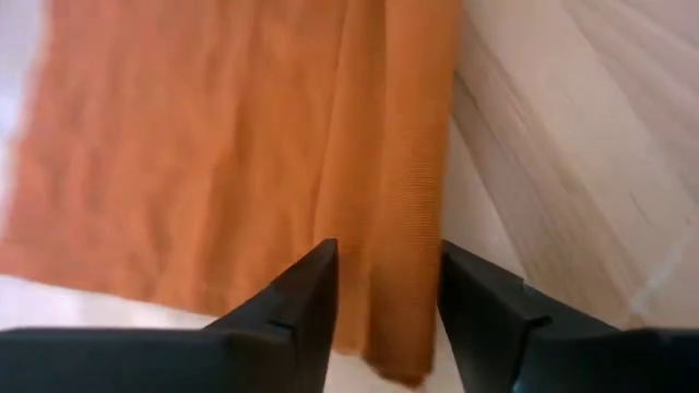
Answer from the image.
* **the surface at (175, 80) / the surface at (582, 306) distance:** 0.20 m
* **closer to camera (the surface at (335, 369) vs the surface at (175, 80)):** the surface at (335, 369)
* **the surface at (315, 161) range from camera:** 0.14 m
* **the surface at (591, 305) camera depth:** 0.10 m
* **deeper of the surface at (247, 44) and the surface at (402, 88):** the surface at (247, 44)
